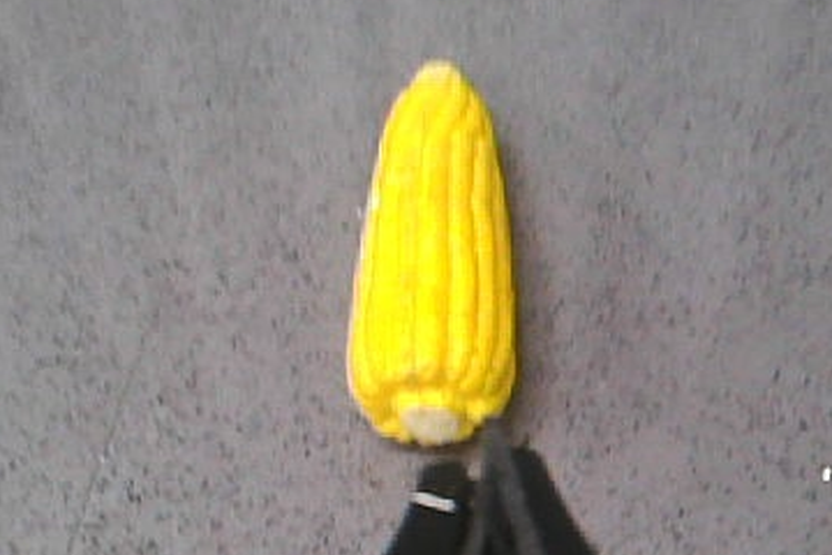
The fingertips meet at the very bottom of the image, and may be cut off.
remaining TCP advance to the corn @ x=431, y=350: 19.3 cm
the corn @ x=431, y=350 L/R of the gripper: Left
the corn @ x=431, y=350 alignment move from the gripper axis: 1.5 cm left; 7.4 cm down
